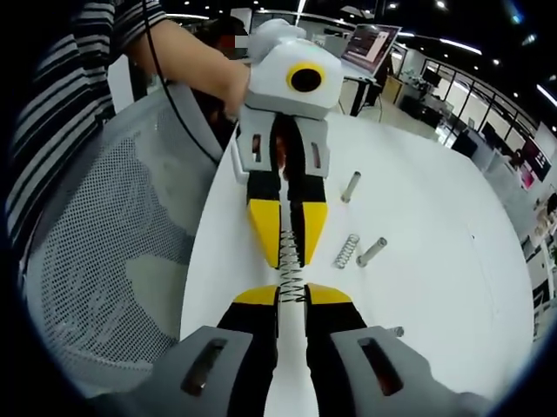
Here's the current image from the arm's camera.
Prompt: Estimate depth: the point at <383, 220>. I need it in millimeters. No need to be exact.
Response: approx. 276 millimeters

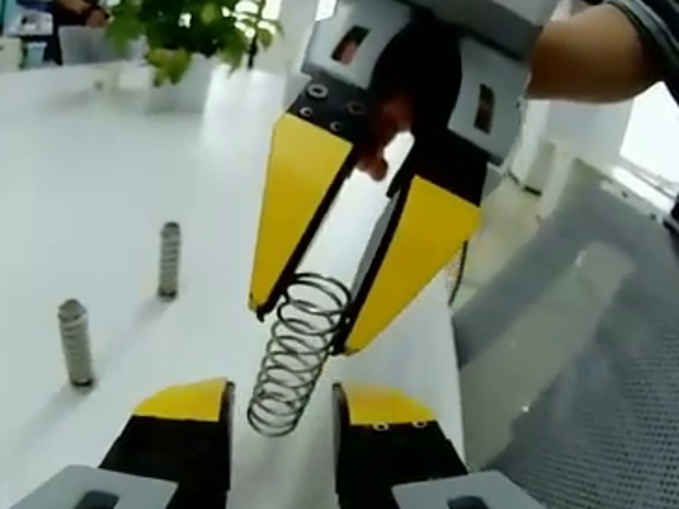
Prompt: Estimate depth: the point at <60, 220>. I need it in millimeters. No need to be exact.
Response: approx. 295 millimeters

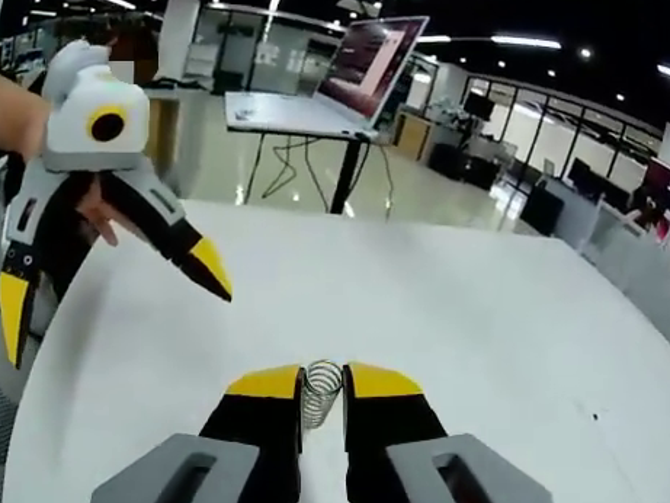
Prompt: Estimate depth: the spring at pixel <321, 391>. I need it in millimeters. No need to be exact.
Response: approx. 121 millimeters

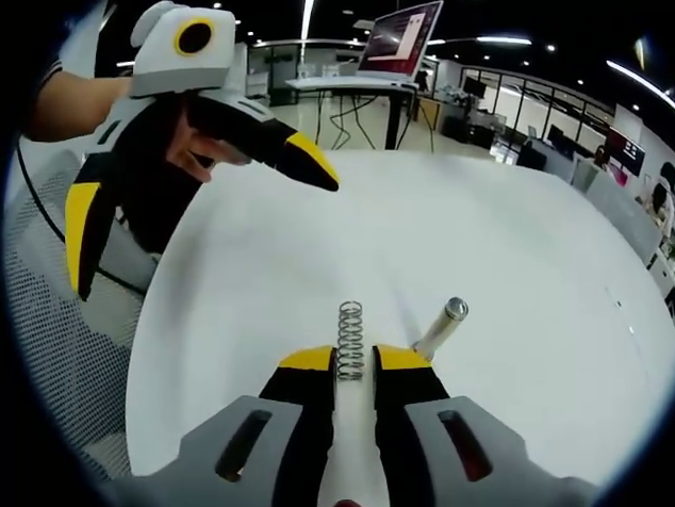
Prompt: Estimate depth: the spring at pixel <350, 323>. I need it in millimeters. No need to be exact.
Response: approx. 148 millimeters

